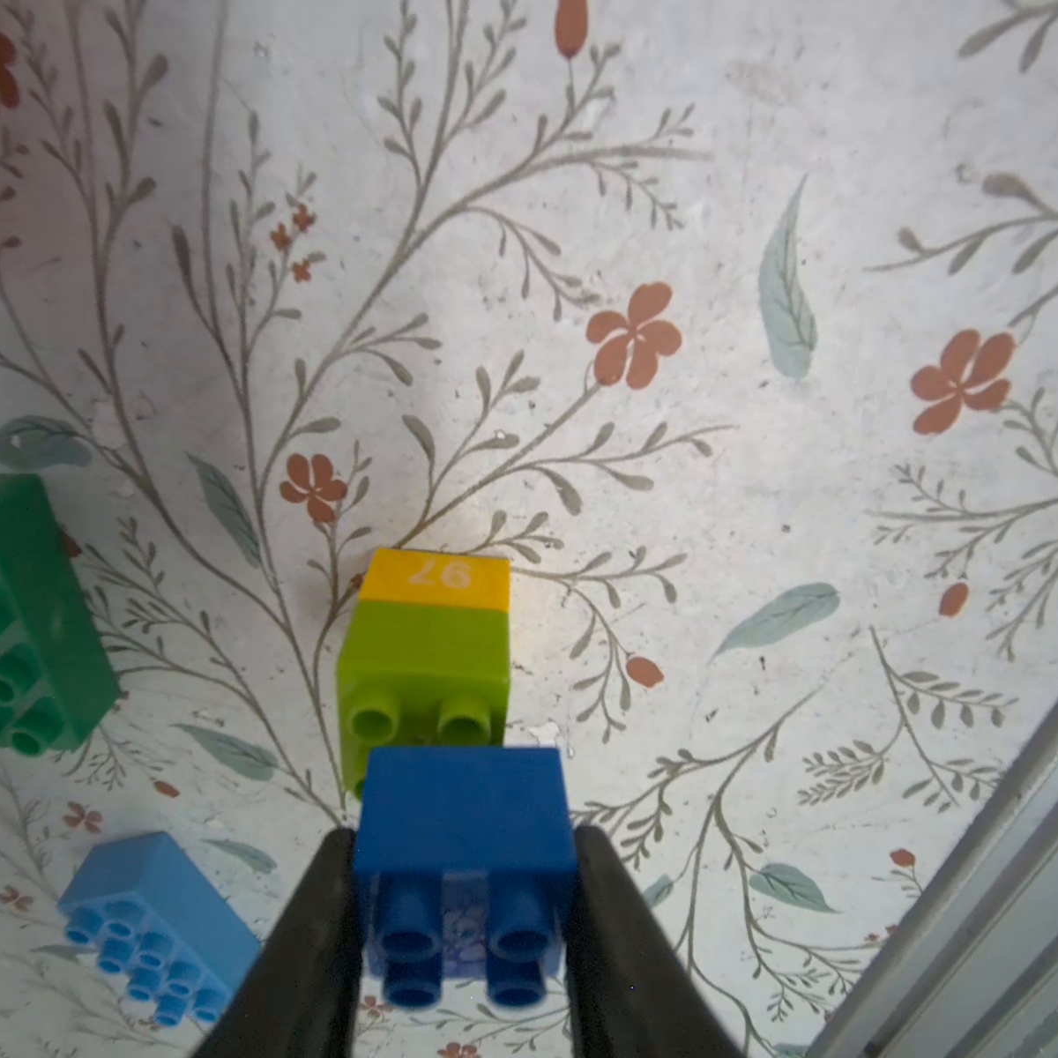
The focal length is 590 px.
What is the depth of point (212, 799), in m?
0.180
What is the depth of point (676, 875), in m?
0.180
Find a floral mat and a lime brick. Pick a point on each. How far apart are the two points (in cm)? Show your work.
Floral mat: at (728, 230), depth ≈ 10.0 cm
Lime brick: at (424, 668), depth ≈ 10.8 cm
Difference in the image plane ≈ 8.8 cm
Depth difference = 10.8 − 10.0 = 0.8 cm
Straight-line distance = √(difference in the image plane² + depth difference²) = √(8.8² + 0.8²) = 8.8 cm
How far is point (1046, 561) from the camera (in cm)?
12.3
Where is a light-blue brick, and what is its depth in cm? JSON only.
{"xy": [151, 924], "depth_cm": 18.4}
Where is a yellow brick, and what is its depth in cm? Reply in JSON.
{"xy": [435, 578], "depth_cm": 12.6}
